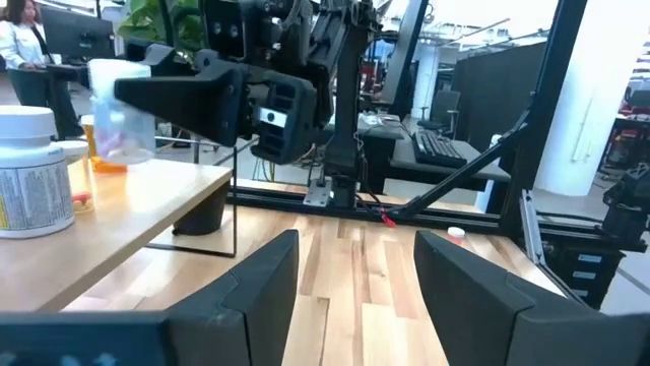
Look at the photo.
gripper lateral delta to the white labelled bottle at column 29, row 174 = left: 22.4 cm
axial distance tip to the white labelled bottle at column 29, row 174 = 12.5 cm
